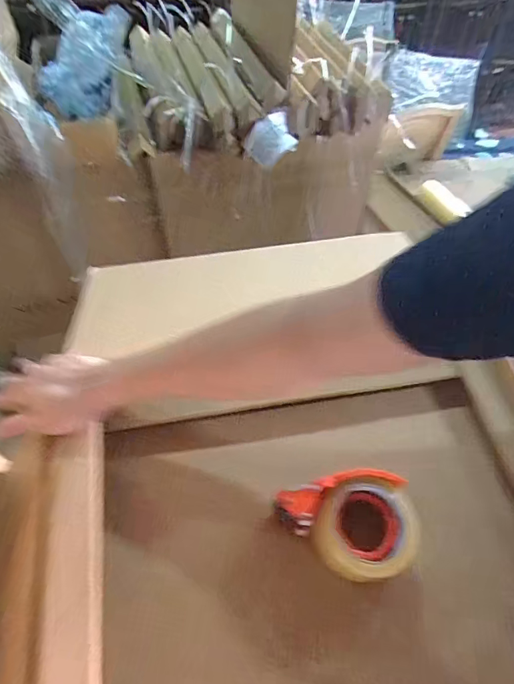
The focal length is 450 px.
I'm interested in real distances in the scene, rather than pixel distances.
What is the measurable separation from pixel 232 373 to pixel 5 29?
50.22 inches

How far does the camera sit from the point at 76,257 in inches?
52.71

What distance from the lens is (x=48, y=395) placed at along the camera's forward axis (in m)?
0.506

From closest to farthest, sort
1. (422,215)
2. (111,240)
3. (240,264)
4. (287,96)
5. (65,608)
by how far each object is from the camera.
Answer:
(65,608), (240,264), (287,96), (111,240), (422,215)

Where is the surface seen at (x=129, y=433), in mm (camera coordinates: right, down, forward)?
(-162, 117, 568)

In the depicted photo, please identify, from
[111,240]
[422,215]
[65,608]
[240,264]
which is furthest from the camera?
[422,215]

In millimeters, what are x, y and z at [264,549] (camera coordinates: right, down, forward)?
(8, 233, 501)

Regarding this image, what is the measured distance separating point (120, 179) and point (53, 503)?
41.38 inches

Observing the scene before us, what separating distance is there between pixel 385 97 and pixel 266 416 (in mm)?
1178

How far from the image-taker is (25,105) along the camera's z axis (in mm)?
1036

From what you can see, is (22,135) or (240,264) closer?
(240,264)

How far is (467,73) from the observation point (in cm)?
201.7

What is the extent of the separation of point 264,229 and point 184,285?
837mm

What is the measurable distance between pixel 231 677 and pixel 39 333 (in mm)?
1358

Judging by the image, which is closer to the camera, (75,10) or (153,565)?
(153,565)

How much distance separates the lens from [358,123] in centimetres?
129.0

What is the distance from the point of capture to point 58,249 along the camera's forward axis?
1312 mm

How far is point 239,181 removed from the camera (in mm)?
1332

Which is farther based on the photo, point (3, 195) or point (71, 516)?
point (3, 195)

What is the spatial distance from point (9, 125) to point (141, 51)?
1.727ft

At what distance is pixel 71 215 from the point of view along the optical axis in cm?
124.5

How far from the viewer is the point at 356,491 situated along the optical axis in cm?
50.1

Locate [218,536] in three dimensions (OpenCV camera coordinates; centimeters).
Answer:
(-4.4, 22.2, 51.0)
